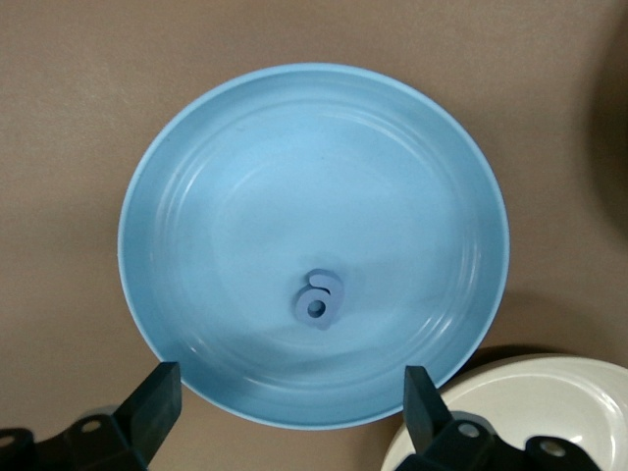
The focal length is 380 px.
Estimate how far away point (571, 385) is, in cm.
23.5
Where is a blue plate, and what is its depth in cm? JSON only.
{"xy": [312, 242], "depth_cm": 21.0}
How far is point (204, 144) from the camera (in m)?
0.186
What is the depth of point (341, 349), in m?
0.231
